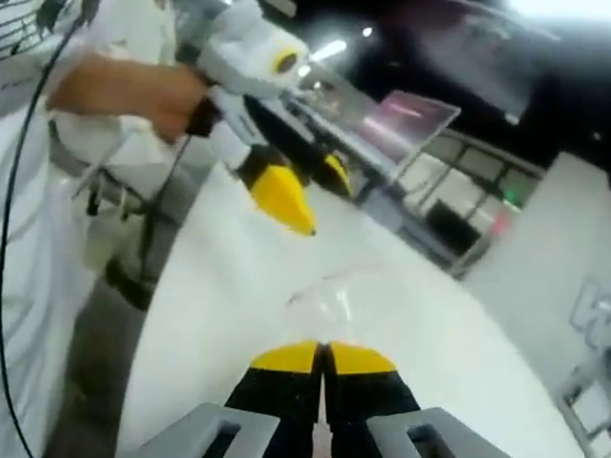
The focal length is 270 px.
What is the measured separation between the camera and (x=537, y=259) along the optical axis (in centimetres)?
198.7

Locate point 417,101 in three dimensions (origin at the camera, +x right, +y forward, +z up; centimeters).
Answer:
(33.9, 70.4, 38.6)

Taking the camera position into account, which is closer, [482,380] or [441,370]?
[441,370]

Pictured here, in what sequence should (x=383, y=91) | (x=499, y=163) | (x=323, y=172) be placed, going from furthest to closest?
(x=383, y=91), (x=499, y=163), (x=323, y=172)

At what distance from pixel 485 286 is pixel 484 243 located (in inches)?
18.59

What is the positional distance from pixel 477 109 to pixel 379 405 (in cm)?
73.5

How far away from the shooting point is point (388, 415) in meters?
0.058

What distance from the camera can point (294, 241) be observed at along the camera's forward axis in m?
0.296

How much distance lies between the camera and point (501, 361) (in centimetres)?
49.6

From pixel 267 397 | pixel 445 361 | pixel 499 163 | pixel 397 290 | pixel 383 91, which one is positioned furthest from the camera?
pixel 383 91

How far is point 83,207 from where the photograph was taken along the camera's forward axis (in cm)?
74.1

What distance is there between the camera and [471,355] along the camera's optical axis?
15.03 inches

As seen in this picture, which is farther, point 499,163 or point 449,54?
point 499,163

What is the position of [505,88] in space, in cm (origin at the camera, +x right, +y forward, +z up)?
(49.2, 46.1, 34.2)

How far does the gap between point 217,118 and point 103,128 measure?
1.451ft

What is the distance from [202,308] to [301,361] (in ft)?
0.250

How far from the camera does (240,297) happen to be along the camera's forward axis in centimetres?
17.2

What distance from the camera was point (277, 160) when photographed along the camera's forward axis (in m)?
0.178

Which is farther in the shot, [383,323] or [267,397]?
[383,323]

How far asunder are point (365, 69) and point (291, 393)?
17.145ft

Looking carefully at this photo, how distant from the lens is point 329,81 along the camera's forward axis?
4.365 meters

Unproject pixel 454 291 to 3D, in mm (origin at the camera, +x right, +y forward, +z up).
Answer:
(507, 808, -220)

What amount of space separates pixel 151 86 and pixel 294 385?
0.269 metres
